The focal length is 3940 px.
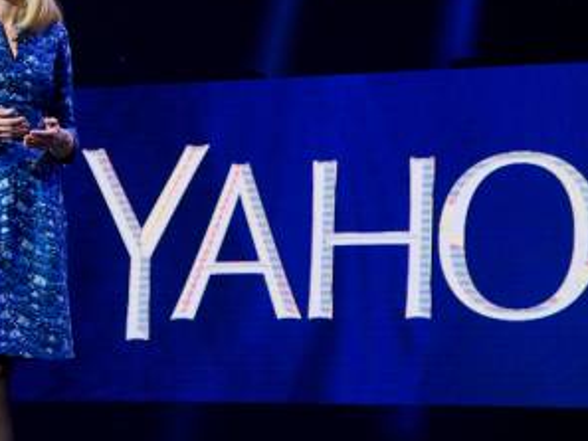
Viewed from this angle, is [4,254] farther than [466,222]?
No

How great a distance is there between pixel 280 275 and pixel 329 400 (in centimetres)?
40

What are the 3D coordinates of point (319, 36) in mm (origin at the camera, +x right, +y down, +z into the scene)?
(68, -486, 10408)

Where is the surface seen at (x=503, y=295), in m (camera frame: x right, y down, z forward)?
(0.51, 0.18, 9.57)

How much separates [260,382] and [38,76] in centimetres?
297

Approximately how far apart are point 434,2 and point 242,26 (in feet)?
2.18

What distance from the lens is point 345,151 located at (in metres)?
9.93

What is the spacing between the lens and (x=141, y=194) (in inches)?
408

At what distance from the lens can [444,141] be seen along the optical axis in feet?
31.9

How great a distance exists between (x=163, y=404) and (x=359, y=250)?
0.87 m

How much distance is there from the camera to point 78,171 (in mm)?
10545

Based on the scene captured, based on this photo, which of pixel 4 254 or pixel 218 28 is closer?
pixel 4 254

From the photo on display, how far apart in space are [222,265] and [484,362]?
0.90 meters

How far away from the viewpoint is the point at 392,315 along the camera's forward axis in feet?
32.0

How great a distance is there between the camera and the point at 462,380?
957 cm

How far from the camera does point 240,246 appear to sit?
10.1 m

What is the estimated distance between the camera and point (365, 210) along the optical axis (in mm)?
9866

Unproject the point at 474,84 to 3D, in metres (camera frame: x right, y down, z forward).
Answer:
(0.44, -0.34, 9.69)

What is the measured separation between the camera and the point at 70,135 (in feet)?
22.9

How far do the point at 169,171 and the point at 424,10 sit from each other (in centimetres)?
79
